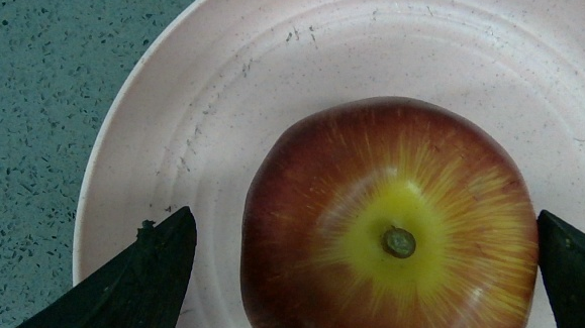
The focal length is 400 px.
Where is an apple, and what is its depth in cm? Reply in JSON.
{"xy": [389, 257], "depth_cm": 8.4}
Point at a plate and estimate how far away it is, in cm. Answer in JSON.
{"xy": [470, 23], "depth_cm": 16.4}
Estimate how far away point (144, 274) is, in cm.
7.5
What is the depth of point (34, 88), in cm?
17.2
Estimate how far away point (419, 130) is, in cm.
9.2
